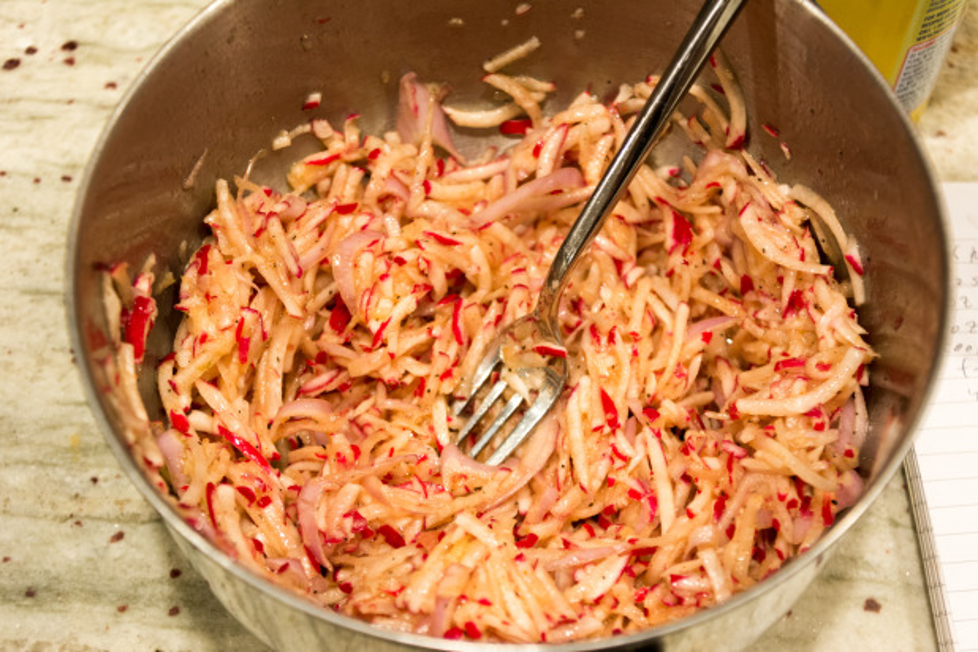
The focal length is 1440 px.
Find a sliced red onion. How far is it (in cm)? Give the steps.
Pixel: (530, 193)
Opposite edges: (473, 219), (579, 171)
Span in the image = sqrt((579 - 473)**2 + (219 - 171)**2) = 116 px
Physical span ~ 3.0 cm
Depth = focal length * physical span / span in the image = 1440 * 3.0 / 116 = 37.2 cm
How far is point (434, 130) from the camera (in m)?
0.389
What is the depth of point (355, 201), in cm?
37.6
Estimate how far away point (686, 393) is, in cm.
35.6
